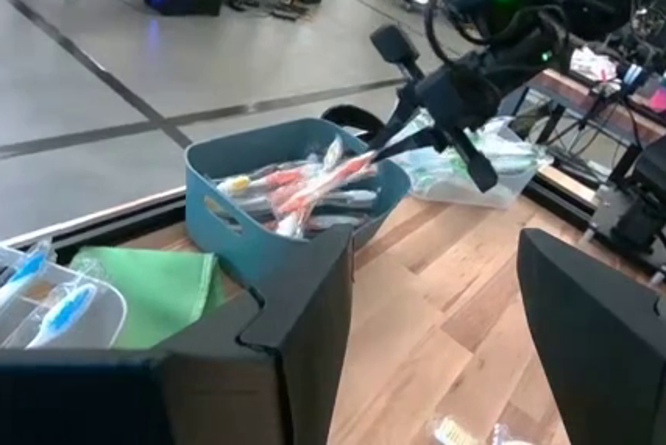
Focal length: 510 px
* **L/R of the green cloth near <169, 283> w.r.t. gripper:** left
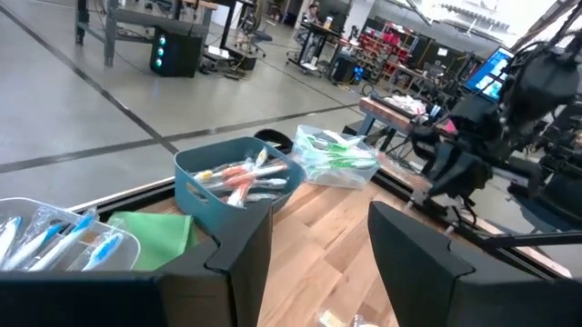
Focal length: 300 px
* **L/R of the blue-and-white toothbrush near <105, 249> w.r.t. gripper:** left
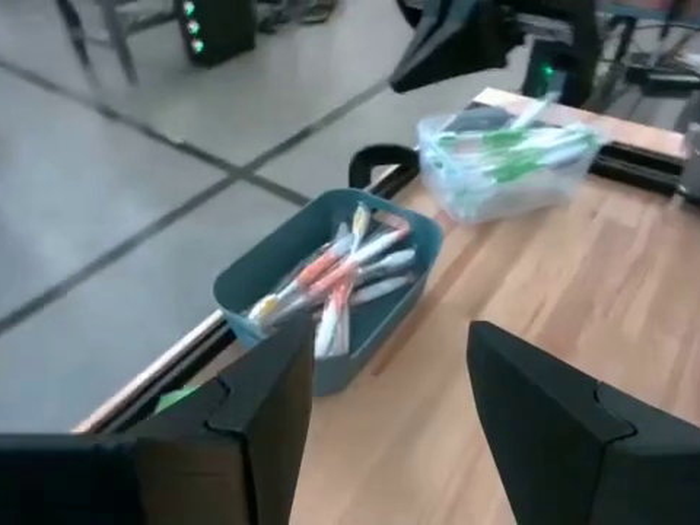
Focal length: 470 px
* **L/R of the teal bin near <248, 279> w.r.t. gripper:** left
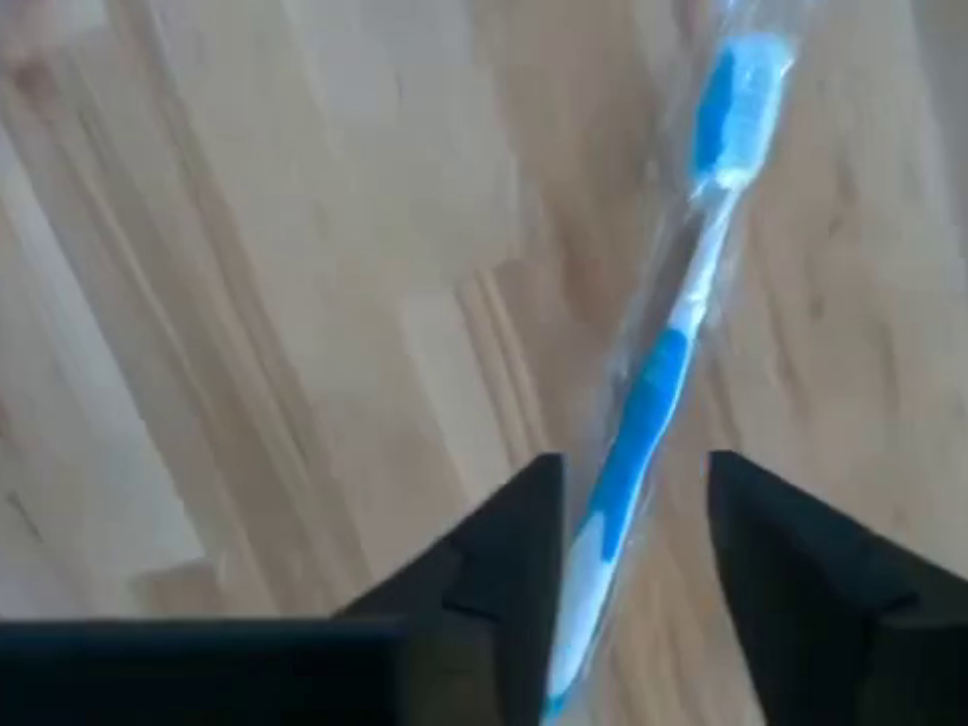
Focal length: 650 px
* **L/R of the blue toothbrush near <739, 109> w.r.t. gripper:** right
